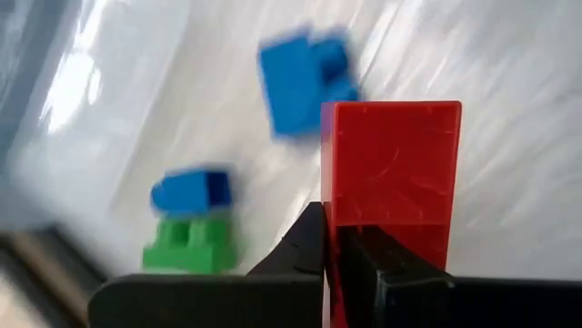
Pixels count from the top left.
hey, in this photo is the blue block located at (193,190) on the left or right side of the red block located at (388,140)? left
Would the blue block located at (193,190) turn out narrow enough for fingers spreading to 2 cm? Reply YES or NO. NO
In the image, should the blue block located at (193,190) move up or down to reach the red block located at (388,140)? up
Using the red block located at (388,140) as the baseline, is the blue block located at (193,190) closer to the camera or farther from it? farther
